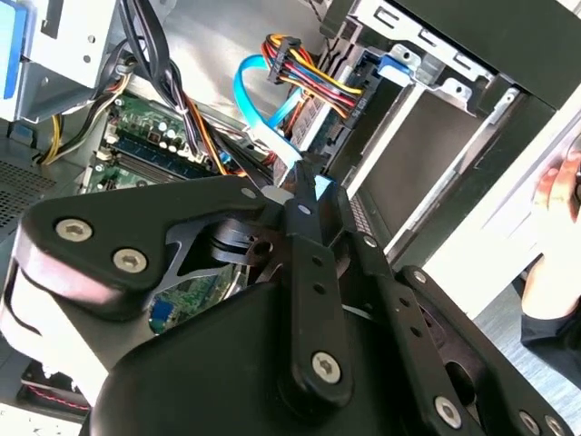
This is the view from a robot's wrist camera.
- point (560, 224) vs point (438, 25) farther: point (560, 224)
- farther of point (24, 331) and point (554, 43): point (554, 43)
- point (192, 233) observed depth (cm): 9.2
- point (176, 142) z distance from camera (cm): 34.3
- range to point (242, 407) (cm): 5.8
